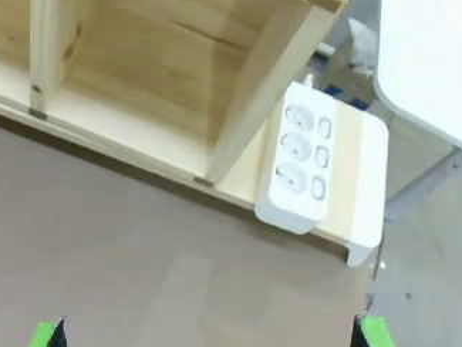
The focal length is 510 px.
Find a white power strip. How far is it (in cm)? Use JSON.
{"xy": [296, 185], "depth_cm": 53.5}
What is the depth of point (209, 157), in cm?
54.5
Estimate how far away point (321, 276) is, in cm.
60.2
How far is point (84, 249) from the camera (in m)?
0.536
